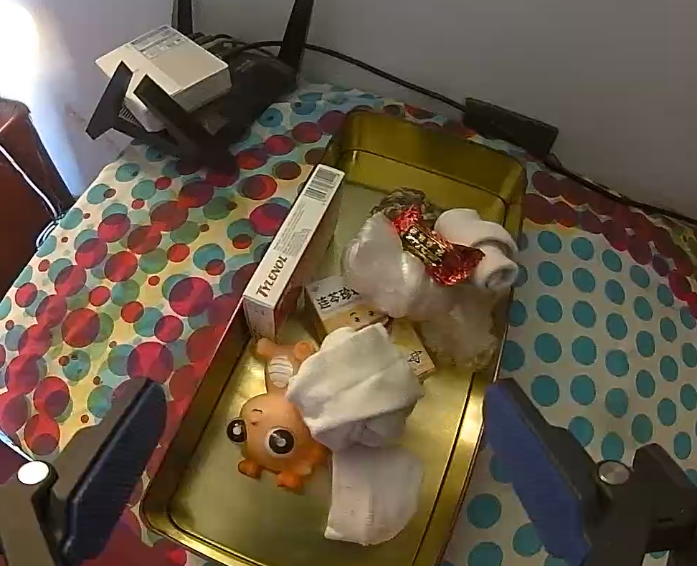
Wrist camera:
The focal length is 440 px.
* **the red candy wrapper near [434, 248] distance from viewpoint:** 25.1 centimetres.
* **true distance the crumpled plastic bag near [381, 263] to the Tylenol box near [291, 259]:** 5.1 centimetres.
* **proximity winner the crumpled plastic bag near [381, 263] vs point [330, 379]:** Point [330, 379].
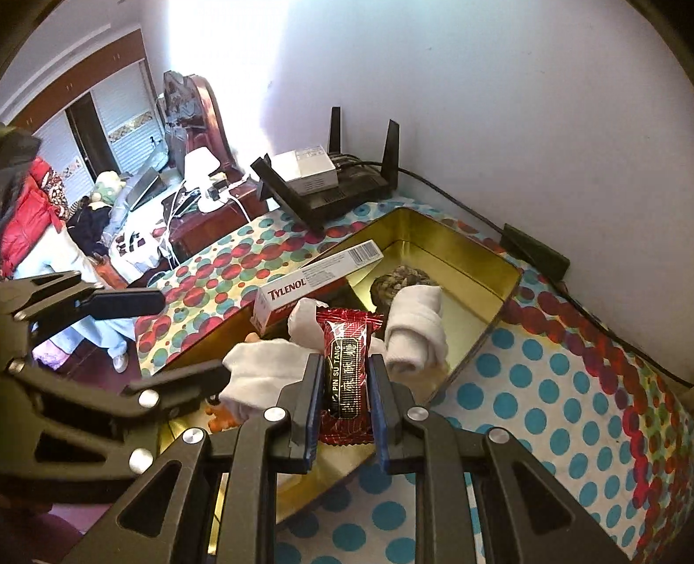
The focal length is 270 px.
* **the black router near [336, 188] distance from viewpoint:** 36.6 centimetres.
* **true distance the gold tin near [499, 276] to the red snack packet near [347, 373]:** 19.7 centimetres.
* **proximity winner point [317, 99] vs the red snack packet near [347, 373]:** The red snack packet near [347, 373].
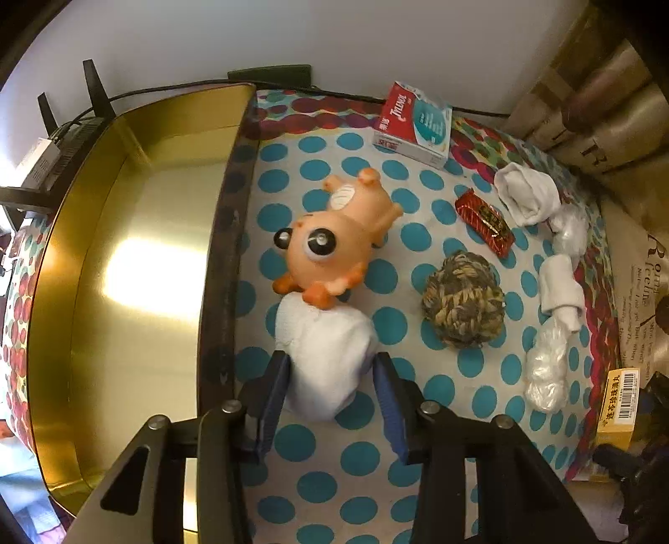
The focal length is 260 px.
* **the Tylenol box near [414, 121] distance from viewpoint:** 19.2 centimetres.
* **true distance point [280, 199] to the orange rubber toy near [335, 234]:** 8.3 centimetres.
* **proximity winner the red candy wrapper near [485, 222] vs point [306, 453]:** Point [306, 453].
